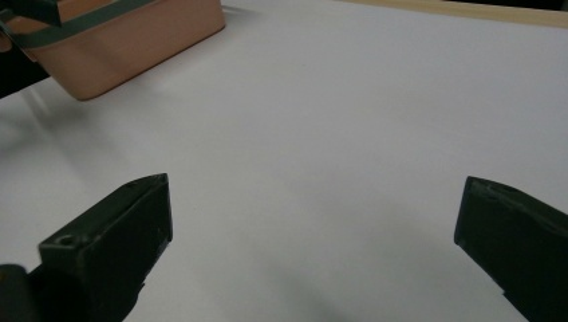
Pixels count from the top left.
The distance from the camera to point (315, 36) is 37 cm.
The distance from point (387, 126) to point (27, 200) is 32 cm.
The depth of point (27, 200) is 26 cm.
